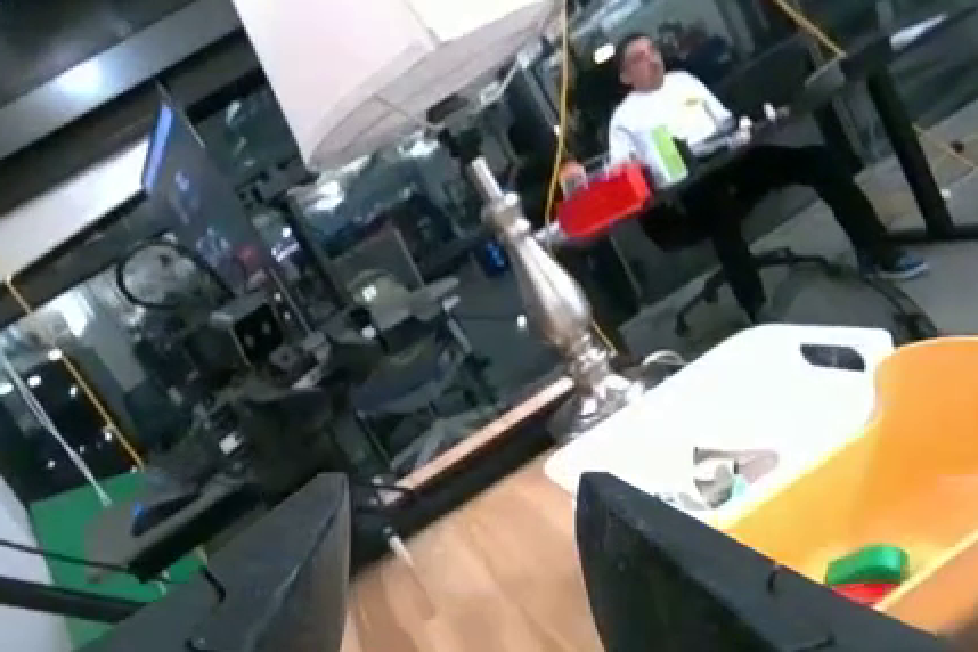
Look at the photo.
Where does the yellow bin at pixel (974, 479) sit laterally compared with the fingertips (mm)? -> 291 mm to the right
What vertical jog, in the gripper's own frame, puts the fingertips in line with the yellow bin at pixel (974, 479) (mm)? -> 133 mm down
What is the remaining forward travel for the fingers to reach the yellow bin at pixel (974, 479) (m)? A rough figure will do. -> 0.25 m
